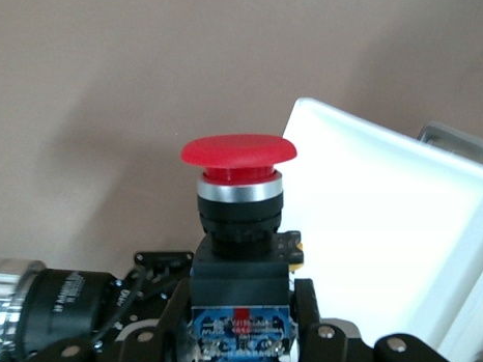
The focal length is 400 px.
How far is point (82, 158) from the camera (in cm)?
50.4
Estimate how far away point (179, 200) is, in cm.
51.4
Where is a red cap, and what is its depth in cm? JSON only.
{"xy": [233, 159], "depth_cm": 13.1}
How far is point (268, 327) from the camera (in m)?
0.14
